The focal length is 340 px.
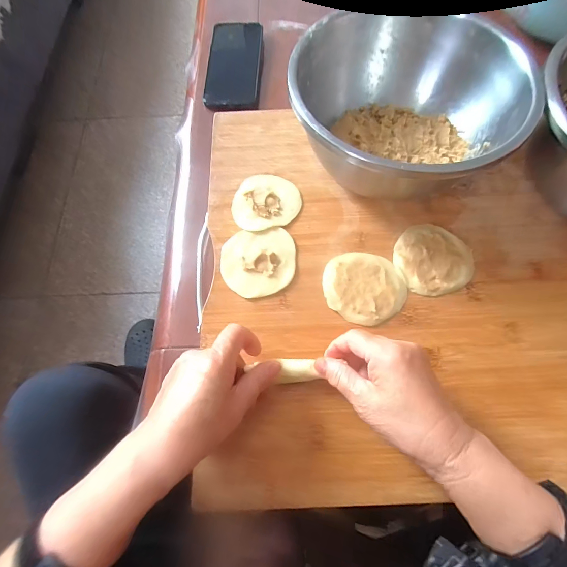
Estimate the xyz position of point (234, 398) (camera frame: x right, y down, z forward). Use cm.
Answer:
(-3.8, 8.8, 26.1)

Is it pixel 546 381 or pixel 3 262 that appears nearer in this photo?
pixel 546 381

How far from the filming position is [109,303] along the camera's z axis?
84.1 centimetres

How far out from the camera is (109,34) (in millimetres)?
1208

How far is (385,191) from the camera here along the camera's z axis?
36.5 cm

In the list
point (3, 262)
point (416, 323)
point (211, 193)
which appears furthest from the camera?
point (3, 262)

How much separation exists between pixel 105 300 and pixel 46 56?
34.06 inches

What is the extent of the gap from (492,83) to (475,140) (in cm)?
5.6

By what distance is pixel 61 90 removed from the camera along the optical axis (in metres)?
1.080

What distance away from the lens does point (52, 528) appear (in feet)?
0.727

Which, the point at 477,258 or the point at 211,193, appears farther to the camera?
the point at 211,193

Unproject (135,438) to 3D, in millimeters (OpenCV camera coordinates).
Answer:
(-105, 111, 243)

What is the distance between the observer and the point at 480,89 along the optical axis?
1.232ft

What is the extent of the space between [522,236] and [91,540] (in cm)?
45.5

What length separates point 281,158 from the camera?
42.2 cm

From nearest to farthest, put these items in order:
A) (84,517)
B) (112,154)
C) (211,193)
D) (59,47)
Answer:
(84,517) < (211,193) < (112,154) < (59,47)

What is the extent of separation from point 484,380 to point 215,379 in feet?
0.797

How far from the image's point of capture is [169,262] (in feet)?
1.313

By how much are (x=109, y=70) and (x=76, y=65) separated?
4.03 inches

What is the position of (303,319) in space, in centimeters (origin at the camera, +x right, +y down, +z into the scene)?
(2.0, 3.6, 33.9)

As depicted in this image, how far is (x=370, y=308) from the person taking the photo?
13.23 inches

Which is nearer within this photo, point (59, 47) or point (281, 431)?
point (281, 431)

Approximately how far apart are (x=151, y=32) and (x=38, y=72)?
0.422m
